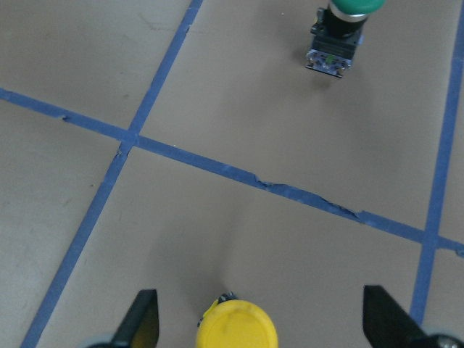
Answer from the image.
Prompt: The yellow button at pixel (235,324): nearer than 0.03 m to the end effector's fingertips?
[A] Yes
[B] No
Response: A

